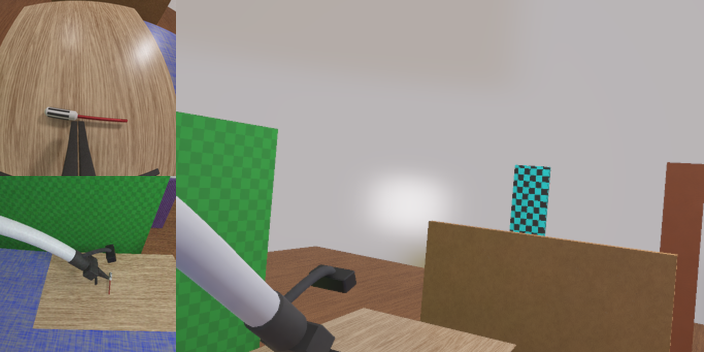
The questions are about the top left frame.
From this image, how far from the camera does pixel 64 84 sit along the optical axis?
0.147 meters

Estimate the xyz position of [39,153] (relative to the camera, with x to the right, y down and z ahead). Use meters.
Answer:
(-0.061, 0.086, 0.110)

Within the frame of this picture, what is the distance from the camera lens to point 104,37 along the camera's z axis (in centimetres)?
19.0

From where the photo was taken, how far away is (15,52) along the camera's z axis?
0.159m

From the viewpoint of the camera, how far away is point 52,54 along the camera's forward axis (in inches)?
6.45

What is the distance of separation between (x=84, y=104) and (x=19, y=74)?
11.4cm

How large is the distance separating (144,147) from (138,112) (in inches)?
2.16

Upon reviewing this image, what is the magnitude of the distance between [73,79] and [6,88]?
0.112m

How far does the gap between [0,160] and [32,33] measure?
244mm

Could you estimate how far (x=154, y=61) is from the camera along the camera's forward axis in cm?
18.5

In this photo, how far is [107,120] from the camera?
12.8 cm

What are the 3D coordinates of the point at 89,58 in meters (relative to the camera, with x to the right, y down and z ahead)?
(0.002, -0.047, 0.167)

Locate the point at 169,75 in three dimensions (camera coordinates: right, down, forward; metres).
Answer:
(0.175, -0.027, 0.179)

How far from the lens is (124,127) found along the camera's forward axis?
5.30 inches

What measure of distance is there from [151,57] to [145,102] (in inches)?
3.96

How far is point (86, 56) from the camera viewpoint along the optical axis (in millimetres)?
168

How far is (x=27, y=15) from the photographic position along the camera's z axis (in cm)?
20.5
